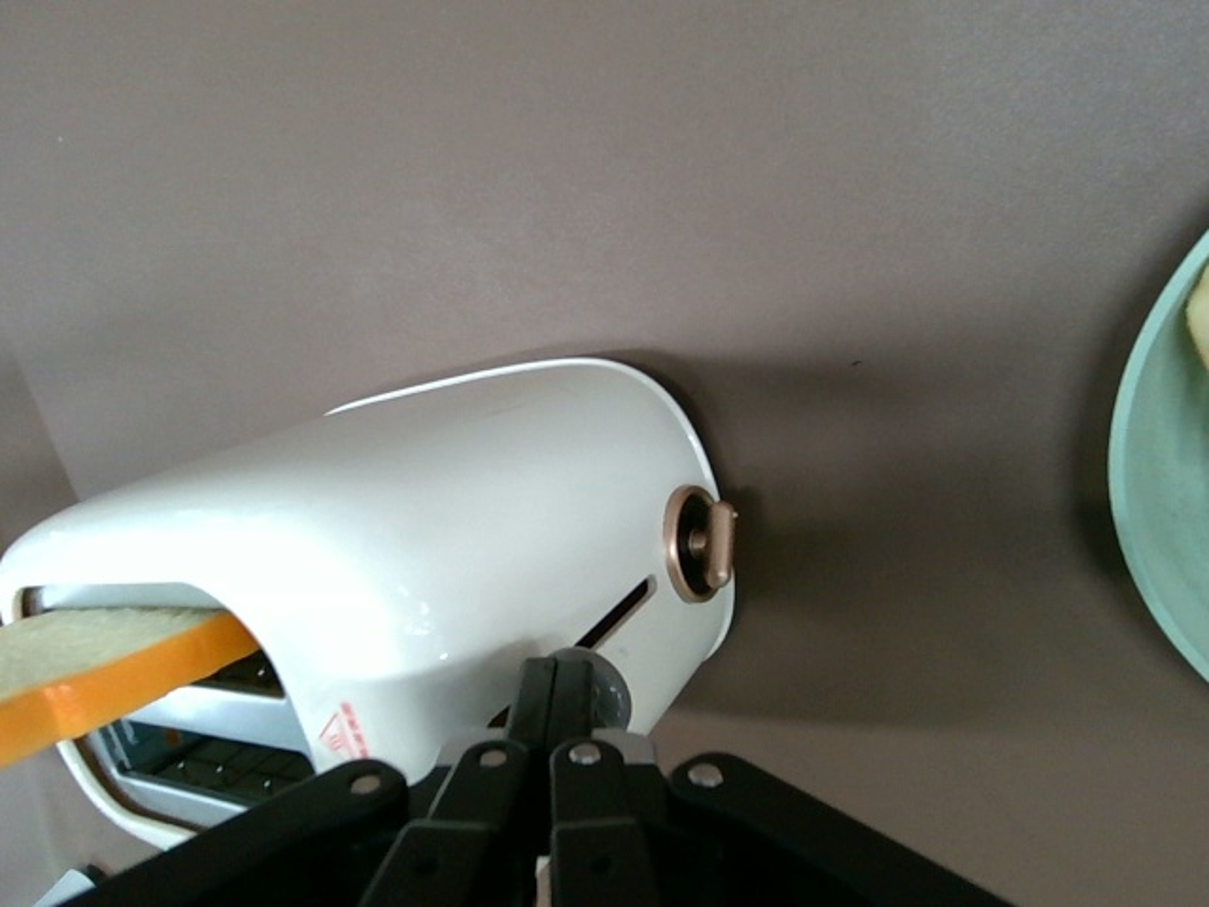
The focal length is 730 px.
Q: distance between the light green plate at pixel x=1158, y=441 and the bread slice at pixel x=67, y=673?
roughly 287 mm
